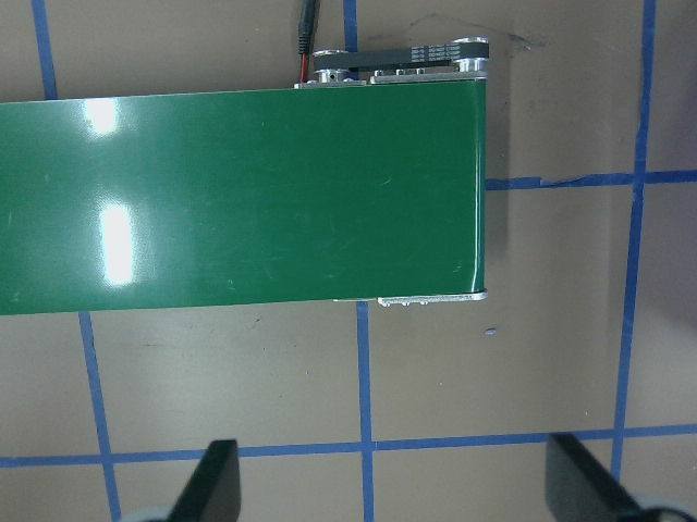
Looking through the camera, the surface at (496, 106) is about 0.413 m away.
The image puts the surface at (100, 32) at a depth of 0.395 m.
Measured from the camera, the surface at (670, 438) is 0.482 m away.
